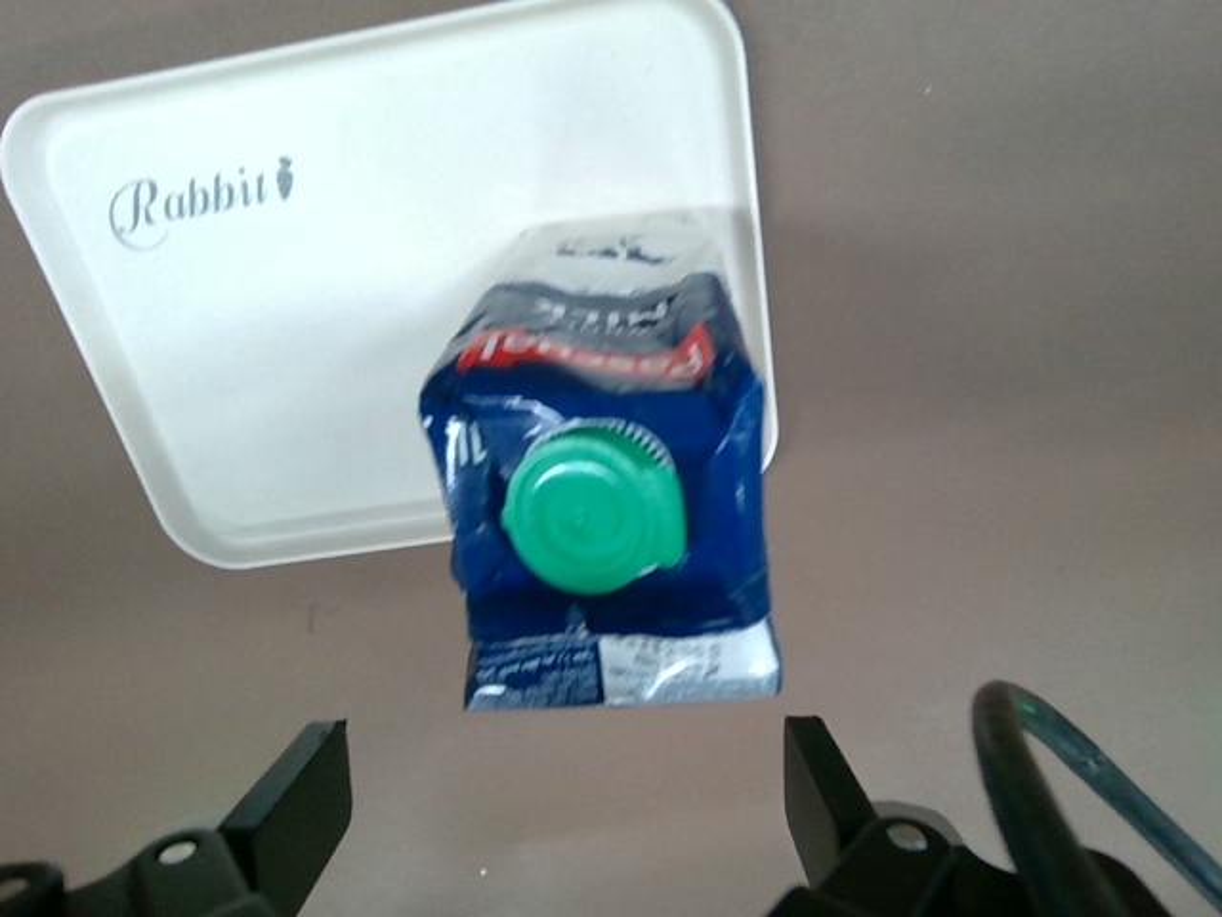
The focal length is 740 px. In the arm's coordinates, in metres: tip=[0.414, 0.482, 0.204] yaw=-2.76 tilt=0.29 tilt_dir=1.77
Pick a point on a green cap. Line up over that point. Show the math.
Green cap: pixel (594, 507)
Spot straight below the gripper: (610, 422)
Gap right in the image ≈ 0.007 m (as if seen from straight overhead; perspective puts the point's pixel left of the landing spot)
Gap up in the image ≈ 0.057 m (as if seen from straight overhead; perspective puts the point's pixel below the landing spot)
Image right, in the arm's axes = (cos(yaw), sin(yaw)) = (cos(-2.76), sin(-2.76)) = (-0.928, -0.372)
Image up, in the arm's axes = (-sin(yaw), cos(yaw)) = (0.372, -0.928)
Move = gap right · image right + gap up · image up = 0.007 · (-0.928, -0.372) + 0.057 · (0.372, -0.928) = (0.015, -0.056) m
Target = tip + move = (0.414, 0.482) + (0.015, -0.056) = (0.429, 0.426) m
Distance to move = √(0.015² + (-0.056)²) = 0.058 m
Lined up before the move (within 0.02 m)? 0.058 ≥ 0.02, so no
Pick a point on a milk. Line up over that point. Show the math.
Milk: pixel (611, 572)
Spot straight below the gripper: (610, 422)
Gap right in the image ≈ 0.010 m
Gap up in the image ≈ 0.044 m (as if seen from straight overhead; perspective puts the point's pixel below the landing spot)
Image right, in the arm's axes = (cos(yaw), sin(yaw)) = (cos(-2.76), sin(-2.76)) = (-0.928, -0.372)
Image up, in the arm's axes = (-sin(yaw), cos(yaw)) = (0.372, -0.928)
Move = gap right · image right + gap up · image up = 0.010 · (-0.928, -0.372) + 0.044 · (0.372, -0.928) = (0.007, -0.045) m
Target = tip + move = (0.414, 0.482) + (0.007, -0.045) = (0.421, 0.437) m
Distance to move = √(0.007² + (-0.045)²) = 0.046 m
Lined up before the move (within 0.02 m)? 0.046 ≥ 0.02, so no
